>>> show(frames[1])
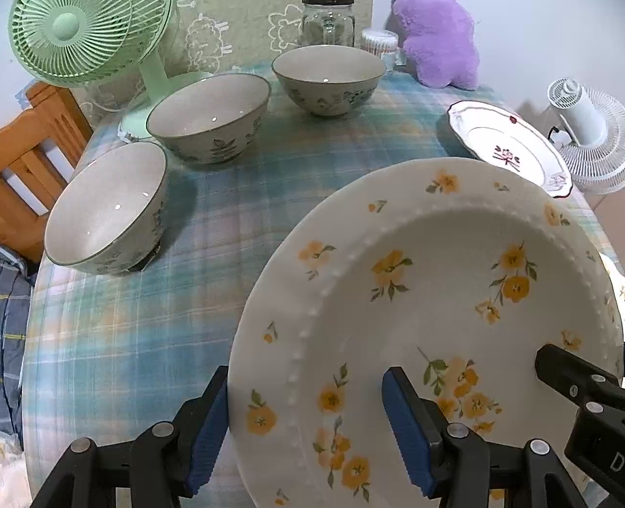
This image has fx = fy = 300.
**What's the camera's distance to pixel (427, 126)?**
About 0.335 metres

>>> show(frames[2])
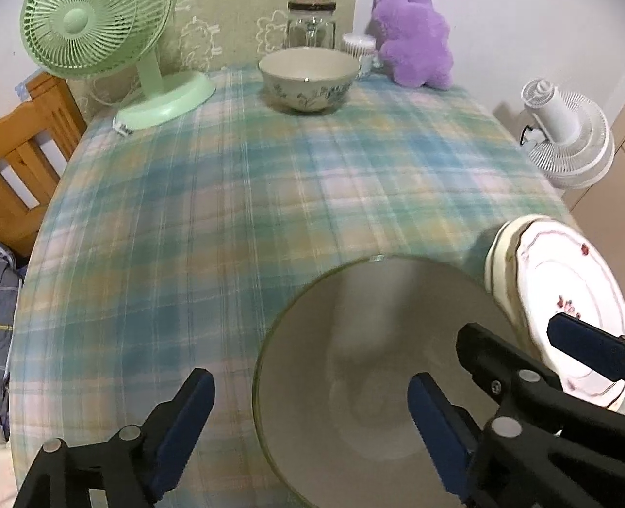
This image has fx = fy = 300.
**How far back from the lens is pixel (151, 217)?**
About 0.266 metres

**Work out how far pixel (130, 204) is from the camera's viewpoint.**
About 0.278 metres

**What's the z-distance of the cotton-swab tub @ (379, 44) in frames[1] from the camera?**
About 0.359 metres

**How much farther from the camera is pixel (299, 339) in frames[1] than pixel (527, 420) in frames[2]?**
0.046 metres

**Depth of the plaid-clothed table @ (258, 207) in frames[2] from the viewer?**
About 0.273 metres

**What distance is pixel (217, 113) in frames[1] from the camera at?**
About 0.296 metres

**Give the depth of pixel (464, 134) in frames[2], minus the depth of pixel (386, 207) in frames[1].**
0.260 metres

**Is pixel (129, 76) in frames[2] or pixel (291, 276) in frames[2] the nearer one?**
Pixel (291, 276) in frames[2]

